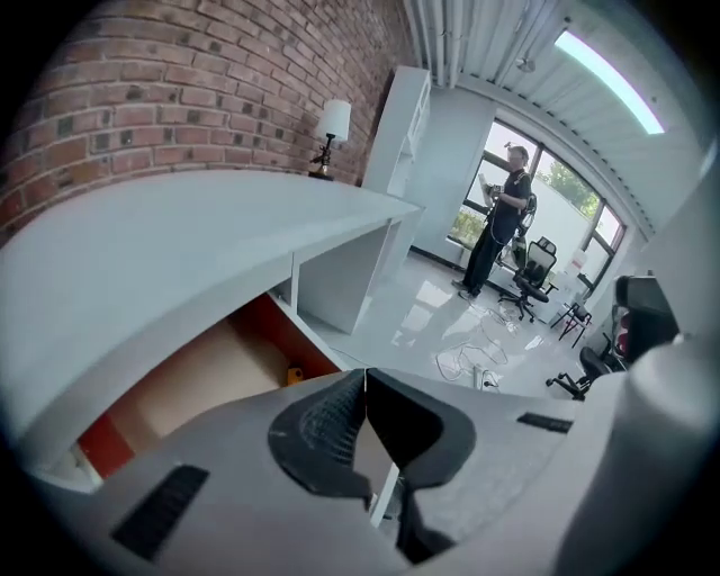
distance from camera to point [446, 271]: 253.3 cm
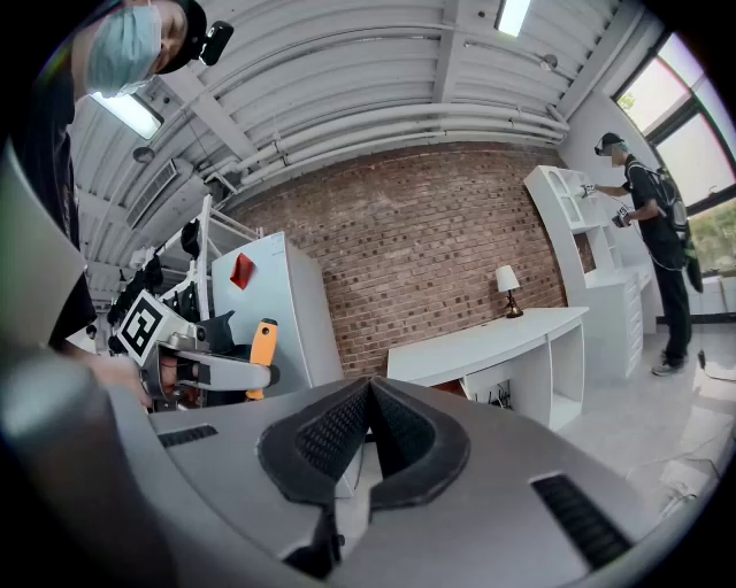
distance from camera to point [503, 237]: 132.1 cm
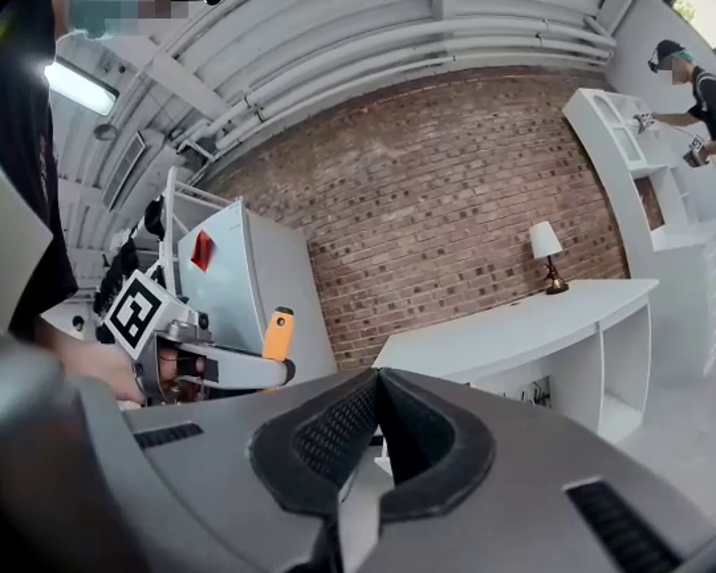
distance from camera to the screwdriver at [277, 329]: 21.5 cm
